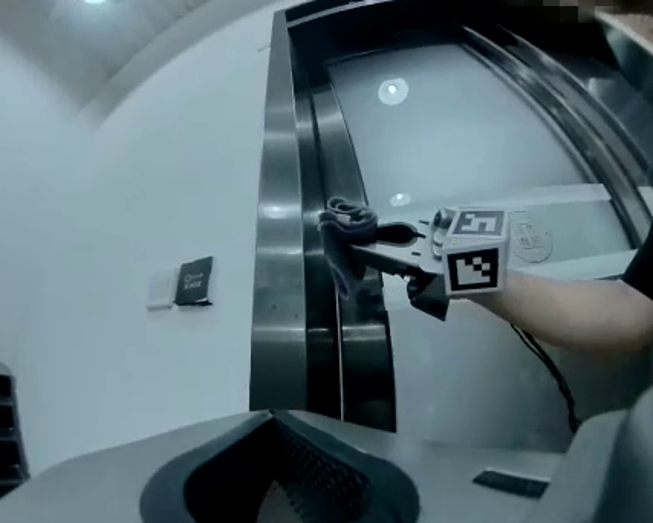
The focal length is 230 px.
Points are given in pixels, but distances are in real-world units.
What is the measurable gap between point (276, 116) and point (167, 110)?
36.59 inches

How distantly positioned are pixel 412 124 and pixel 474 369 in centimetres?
66.0

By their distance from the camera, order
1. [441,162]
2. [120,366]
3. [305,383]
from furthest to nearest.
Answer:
[441,162] → [120,366] → [305,383]

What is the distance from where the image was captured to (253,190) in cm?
44.4

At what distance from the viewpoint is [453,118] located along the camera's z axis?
0.636 meters

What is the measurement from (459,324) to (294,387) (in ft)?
1.115

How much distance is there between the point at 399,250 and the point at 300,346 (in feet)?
0.552

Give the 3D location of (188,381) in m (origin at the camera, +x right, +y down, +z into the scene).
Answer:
(-0.222, 0.200, 0.306)

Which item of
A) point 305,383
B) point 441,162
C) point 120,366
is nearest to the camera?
point 305,383

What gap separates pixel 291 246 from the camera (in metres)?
0.320

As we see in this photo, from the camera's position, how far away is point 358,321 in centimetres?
45.8

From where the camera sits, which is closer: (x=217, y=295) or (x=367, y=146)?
(x=217, y=295)

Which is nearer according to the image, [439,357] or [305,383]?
[305,383]

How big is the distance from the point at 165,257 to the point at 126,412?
358 mm

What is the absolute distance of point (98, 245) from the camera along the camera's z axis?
57.8cm

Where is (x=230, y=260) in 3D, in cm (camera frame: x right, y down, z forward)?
(-17.0, -0.3, 38.7)

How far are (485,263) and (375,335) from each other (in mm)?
266

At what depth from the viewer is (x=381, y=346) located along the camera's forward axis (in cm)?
43.0

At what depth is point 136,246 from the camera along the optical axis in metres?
0.496

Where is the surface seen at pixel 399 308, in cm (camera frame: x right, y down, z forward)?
(14.7, 9.0, 45.6)

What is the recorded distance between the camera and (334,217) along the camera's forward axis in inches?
11.56

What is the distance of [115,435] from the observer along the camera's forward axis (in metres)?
0.282

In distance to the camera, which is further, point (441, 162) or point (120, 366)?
point (441, 162)
